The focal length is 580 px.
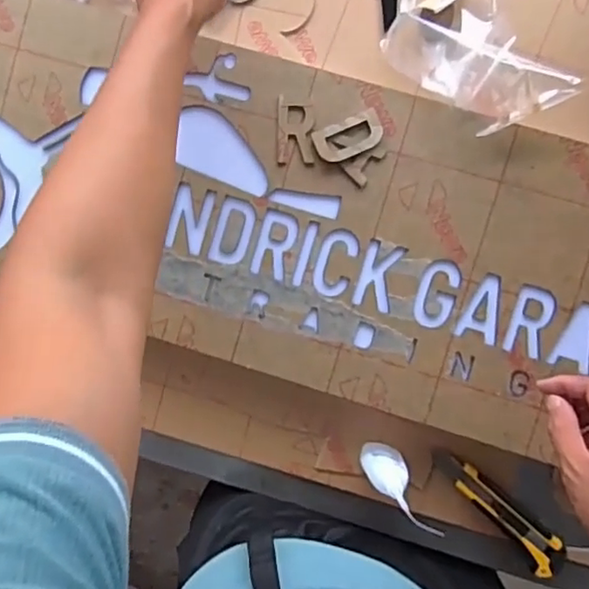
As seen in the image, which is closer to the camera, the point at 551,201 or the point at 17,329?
the point at 17,329

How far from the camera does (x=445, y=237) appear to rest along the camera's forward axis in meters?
0.592

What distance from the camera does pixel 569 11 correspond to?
602 millimetres

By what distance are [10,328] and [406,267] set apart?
1.349ft

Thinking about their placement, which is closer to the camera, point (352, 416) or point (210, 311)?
point (210, 311)

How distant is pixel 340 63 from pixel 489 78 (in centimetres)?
14.4

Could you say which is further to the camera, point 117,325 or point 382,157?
point 382,157

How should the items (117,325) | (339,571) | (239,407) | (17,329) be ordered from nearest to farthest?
(17,329) < (117,325) < (339,571) < (239,407)

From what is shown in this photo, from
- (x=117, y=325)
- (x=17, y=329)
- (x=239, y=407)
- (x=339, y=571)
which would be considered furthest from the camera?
(x=239, y=407)

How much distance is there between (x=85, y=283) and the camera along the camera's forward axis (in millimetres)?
293

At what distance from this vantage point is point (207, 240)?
0.579 metres

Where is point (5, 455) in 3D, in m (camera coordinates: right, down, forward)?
(-0.104, 0.058, 0.207)

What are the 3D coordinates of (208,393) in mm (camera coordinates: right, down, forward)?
(-96, 107, 654)

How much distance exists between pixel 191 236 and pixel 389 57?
0.883 feet

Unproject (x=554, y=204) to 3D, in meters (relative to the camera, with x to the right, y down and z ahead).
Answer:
(0.246, -0.089, 0.592)

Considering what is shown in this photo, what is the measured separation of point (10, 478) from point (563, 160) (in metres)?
0.555

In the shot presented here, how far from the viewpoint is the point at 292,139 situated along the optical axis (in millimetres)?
566

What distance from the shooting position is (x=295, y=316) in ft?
1.956

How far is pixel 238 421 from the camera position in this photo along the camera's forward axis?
2.174ft

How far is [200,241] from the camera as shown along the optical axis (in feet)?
1.901

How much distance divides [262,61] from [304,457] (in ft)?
1.370

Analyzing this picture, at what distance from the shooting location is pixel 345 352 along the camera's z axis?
0.601m

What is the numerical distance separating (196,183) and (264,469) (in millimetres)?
324
